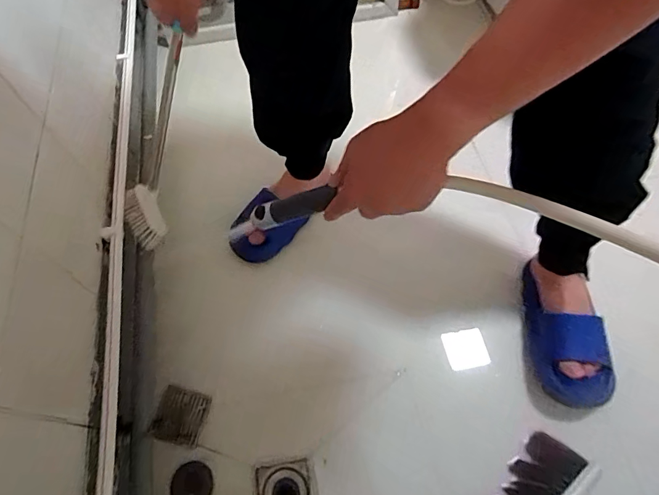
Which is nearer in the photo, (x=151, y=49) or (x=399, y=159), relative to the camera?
(x=399, y=159)

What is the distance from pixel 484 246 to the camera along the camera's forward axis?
98.7 cm

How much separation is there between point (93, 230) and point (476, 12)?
4.288 ft

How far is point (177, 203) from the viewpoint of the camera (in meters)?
0.923

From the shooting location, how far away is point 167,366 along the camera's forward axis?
821 millimetres

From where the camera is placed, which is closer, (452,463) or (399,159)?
(399,159)

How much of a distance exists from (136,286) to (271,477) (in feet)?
1.362

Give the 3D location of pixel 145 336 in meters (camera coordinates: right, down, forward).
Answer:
(-0.335, 0.161, 0.757)

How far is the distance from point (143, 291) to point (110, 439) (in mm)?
260

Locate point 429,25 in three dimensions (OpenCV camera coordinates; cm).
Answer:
(32.7, -73.0, 137.7)

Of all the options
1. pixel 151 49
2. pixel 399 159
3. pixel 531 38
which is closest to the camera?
pixel 531 38

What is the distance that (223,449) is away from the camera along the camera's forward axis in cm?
76.9

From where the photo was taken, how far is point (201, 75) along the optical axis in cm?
92.7

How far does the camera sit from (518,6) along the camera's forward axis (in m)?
0.323

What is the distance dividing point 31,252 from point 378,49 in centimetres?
123.2

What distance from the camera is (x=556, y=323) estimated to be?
0.814 metres

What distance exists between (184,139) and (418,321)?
2.262 ft

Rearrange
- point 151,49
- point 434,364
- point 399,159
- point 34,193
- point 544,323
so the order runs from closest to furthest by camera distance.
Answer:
point 399,159 < point 34,193 < point 544,323 < point 434,364 < point 151,49

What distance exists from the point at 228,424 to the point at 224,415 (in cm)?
1.8

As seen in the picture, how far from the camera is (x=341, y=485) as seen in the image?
728mm

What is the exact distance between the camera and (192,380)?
2.686 ft

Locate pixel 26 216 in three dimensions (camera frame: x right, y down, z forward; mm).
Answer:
(-401, -42, 535)
